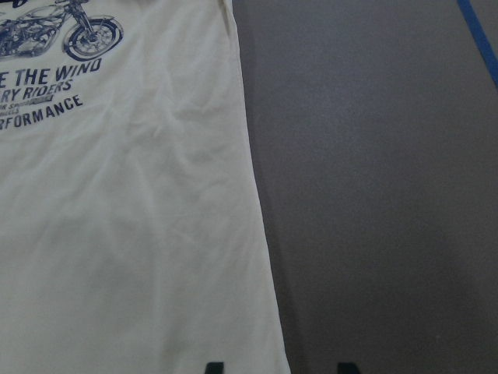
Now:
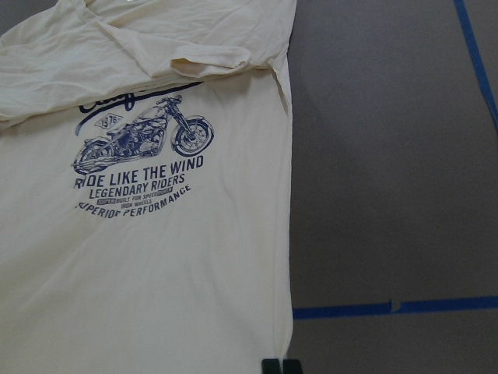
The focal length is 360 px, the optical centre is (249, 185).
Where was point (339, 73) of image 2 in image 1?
[298, 61]
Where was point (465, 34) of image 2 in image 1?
[469, 28]
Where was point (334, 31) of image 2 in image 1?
[295, 12]
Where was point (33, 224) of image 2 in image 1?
out of view
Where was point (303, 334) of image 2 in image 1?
out of view
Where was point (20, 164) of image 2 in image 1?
out of view
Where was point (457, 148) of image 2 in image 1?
[472, 173]
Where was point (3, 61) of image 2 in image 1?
out of view
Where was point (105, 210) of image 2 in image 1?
out of view
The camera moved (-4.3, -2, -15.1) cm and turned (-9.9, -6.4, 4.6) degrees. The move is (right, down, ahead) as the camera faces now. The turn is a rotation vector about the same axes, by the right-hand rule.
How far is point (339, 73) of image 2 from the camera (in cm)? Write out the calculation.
Match in image 1: (298, 61)
Lens distortion: small
With the camera's turn undone = (298, 61) rotated by (9.9, 6.4, -4.6) degrees = (332, -23)
Shift in y = -23 - 73 = -96 px
Pixels from centre = -23 - 185 = -208 px
Depth = (focal length * move down - pixels from centre * move ahead) / shift = (360 * (-2) - (-208) * (-15.1)) / (-96) = (-720 - 3140.8) / (-96) = -3860.8 / (-96) = 40.2 cm
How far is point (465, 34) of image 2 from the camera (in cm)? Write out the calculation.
Match in image 1: (469, 28)
Lens distortion: small
With the camera's turn undone = (469, 28) rotated by (9.9, 6.4, -4.6) degrees = (538, -94)
Shift in y = -94 - 34 = -128 px
Pixels from centre = -94 - 185 = -279 px
Depth = (focal length * move down - pixels from centre * move ahead) / shift = (360 * (-2) - (-279) * (-15.1)) / (-128) = (-720 - 4212.9) / (-128) = -4932.9 / (-128) = 38.5 cm
